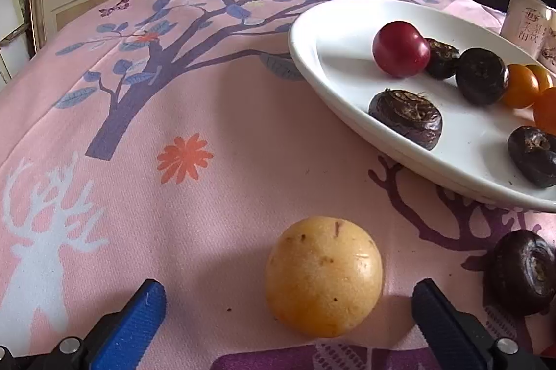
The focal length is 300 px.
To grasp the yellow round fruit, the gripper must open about 40 millimeters.
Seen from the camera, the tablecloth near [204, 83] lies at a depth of 195 millimeters.
